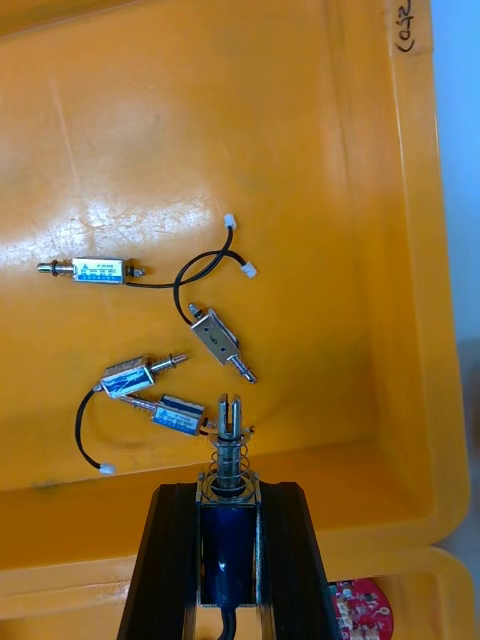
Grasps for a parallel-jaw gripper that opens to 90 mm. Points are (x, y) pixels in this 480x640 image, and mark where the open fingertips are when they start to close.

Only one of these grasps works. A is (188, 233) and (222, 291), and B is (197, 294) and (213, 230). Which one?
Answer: A

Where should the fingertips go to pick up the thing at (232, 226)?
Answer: [[185, 240], [222, 286]]

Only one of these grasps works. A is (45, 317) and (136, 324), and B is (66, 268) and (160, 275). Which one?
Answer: B

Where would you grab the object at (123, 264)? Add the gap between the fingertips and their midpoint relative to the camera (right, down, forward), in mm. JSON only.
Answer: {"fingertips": [[112, 238], [113, 299]], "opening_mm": 36, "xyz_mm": [-68, -24, 229]}

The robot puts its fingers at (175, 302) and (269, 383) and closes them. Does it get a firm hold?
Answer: No

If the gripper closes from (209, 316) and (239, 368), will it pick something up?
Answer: No

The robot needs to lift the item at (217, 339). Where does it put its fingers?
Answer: [[201, 360], [248, 324]]

